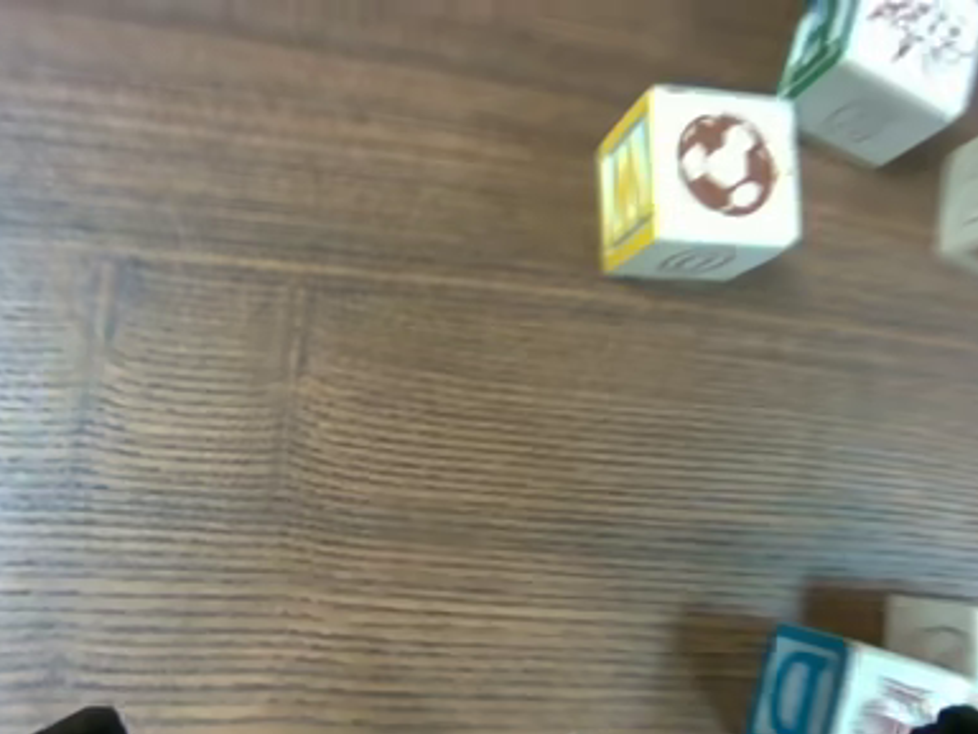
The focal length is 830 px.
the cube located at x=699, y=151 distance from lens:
15.7 cm
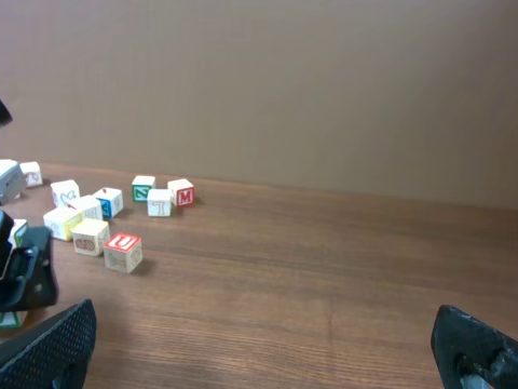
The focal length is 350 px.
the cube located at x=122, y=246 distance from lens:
38.2 cm
